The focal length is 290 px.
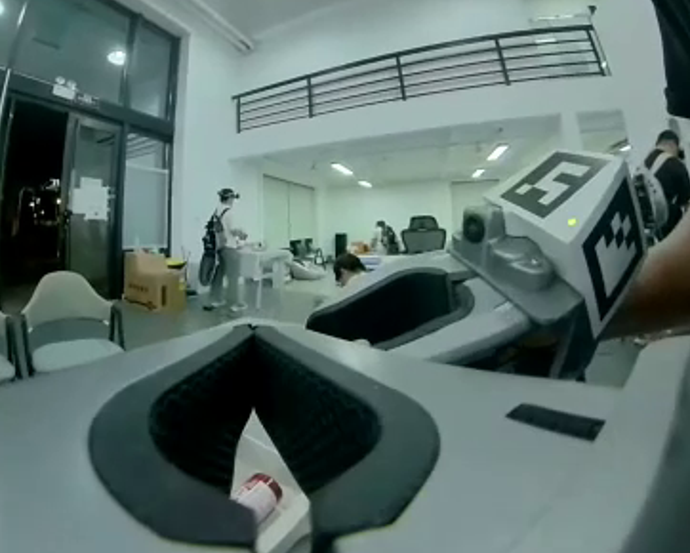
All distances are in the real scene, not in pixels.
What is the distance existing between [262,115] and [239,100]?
709 millimetres

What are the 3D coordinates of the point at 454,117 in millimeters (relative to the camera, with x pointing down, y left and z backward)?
(-2207, -1758, -3933)

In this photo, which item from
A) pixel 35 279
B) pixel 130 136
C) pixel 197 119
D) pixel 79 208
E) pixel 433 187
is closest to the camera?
pixel 35 279

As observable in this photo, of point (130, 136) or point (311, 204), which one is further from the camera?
point (311, 204)

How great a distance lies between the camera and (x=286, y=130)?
15.078ft

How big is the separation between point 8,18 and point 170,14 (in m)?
2.64

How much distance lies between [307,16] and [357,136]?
282.9 centimetres

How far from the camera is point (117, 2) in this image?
204.7cm

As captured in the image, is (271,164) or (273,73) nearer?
(273,73)

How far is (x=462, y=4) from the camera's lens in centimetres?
355.1

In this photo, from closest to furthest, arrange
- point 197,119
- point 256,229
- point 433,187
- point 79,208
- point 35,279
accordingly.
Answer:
point 35,279
point 79,208
point 197,119
point 256,229
point 433,187

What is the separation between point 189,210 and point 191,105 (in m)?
1.86

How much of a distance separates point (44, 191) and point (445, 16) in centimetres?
654.8

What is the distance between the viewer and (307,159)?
18.359 ft

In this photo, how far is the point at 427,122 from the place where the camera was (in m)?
4.04

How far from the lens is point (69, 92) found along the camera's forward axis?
1.90 meters

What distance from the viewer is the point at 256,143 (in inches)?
188.70

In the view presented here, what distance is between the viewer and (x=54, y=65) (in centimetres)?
163.5

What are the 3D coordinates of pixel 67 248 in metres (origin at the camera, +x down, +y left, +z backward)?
(-0.109, 3.336, -2.499)

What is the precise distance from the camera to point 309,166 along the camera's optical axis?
20.726ft

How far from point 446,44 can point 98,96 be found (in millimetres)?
5368

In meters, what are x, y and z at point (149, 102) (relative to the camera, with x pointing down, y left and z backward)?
(-2.710, 3.028, -3.253)
